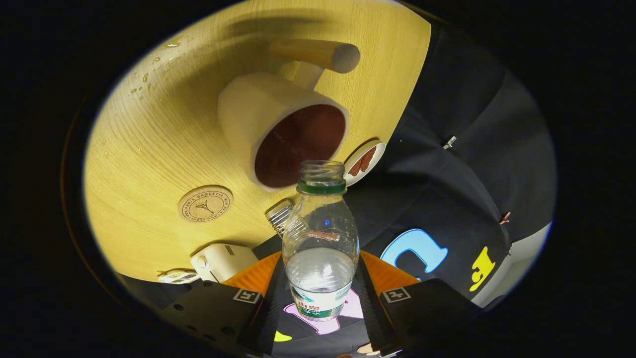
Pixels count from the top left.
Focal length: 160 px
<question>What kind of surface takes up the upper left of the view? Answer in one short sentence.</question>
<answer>It is a light, wood-grained tabletop.</answer>
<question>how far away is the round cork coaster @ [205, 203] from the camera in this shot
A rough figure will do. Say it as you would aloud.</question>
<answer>twenty centimetres</answer>
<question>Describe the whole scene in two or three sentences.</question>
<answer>A gripper with orange and black fingers is around a clear, open bottle with some liquid in it. Behind it is a wood-grained table with a pale cup-like container that is reddish-brown inside, a round tan disc with a printed design, and a few other small items. To the right is dark fabric with bright blue and yellow shapes, and the fisheye view is ringed in black.</answer>
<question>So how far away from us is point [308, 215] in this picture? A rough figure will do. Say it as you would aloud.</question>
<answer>ten centimetres</answer>
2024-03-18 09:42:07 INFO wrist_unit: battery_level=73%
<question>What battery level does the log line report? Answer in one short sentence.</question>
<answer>The reported battery level is 73%.</answer>
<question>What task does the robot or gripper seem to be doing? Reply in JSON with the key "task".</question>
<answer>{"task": "holding or picking up a clear plastic bottle"}</answer>
